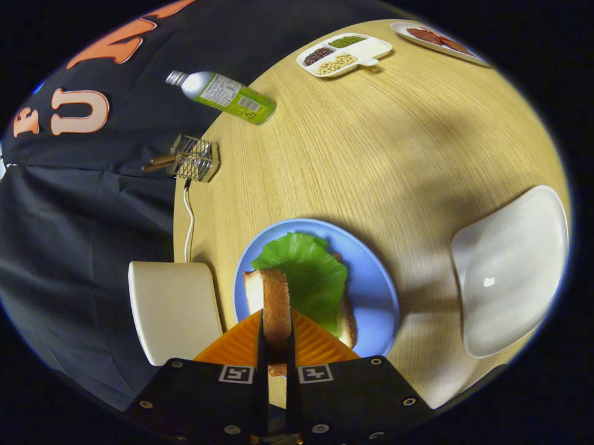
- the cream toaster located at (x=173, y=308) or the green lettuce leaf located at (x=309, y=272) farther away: the cream toaster
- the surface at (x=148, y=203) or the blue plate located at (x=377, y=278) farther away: the surface at (x=148, y=203)
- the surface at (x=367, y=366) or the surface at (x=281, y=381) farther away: the surface at (x=281, y=381)
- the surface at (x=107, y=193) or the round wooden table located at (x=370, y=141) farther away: the surface at (x=107, y=193)
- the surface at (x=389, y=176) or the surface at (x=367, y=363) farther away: the surface at (x=389, y=176)
